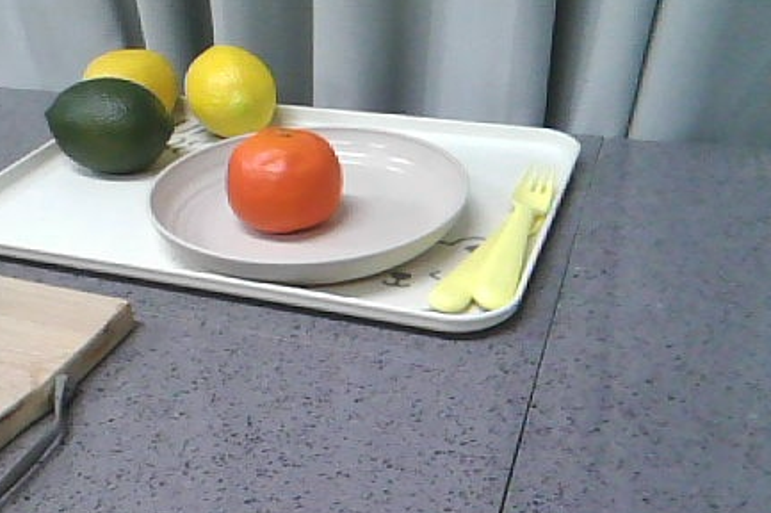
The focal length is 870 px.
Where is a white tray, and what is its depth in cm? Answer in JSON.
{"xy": [45, 209], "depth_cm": 60.8}
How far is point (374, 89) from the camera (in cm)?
72.1
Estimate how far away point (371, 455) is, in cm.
37.3
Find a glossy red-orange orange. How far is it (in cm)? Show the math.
Pixel: (284, 177)
Edges: (227, 179), (342, 179)
Apparent size = 342 − 227 = 115 px
Physical size ≈ 7.0 cm
Depth = focal length × physical size ÷ apparent size = 870 × 7.0 ÷ 115 = 53.0 cm
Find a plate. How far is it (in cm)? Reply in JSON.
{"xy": [405, 187], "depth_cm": 58.2}
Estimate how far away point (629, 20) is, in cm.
61.5
